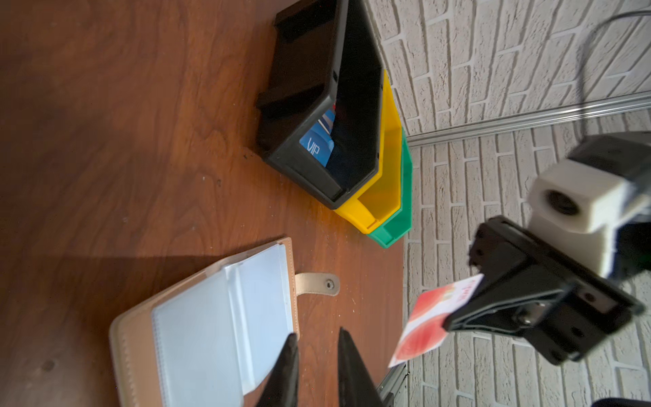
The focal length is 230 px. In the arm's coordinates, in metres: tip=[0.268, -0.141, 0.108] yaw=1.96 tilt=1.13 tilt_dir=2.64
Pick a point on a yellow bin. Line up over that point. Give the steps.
Yellow bin: pixel (380, 191)
Going straight down, the gripper lands at: (191, 312)
Error right in the picture ≈ 0.280 m
Error up in the picture ≈ 0.118 m
Picture right, in the arm's axes = (cos(yaw), sin(yaw)) = (cos(1.96), sin(1.96)) = (-0.379, 0.925)
Picture up, in the arm's axes = (-sin(yaw), cos(yaw)) = (-0.925, -0.379)
Move = error right × picture right + error up × picture up = 0.280 × (-0.379, 0.925) + 0.118 × (-0.925, -0.379) = (-0.215, 0.214) m
Goal = tip + move = (0.268, -0.141) + (-0.215, 0.214) = (0.053, 0.073) m
Distance to move = √((-0.215)² + 0.214²) = 0.303 m
Already lined up (within 0.02 m)? 0.303 ≥ 0.02, so no
